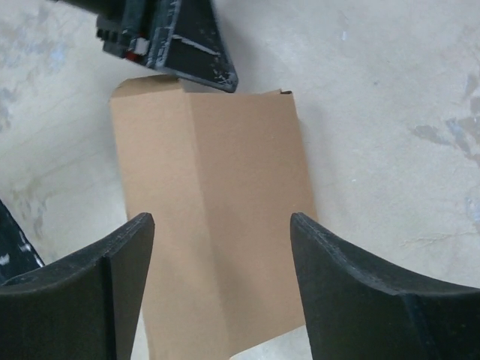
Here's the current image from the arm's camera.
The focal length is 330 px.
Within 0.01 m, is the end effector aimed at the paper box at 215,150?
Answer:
No
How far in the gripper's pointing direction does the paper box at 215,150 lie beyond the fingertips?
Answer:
Depth-wise, along the approach, the paper box at 215,150 lies in front of the fingers by 7.3 cm.
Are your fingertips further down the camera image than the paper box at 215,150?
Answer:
Yes.
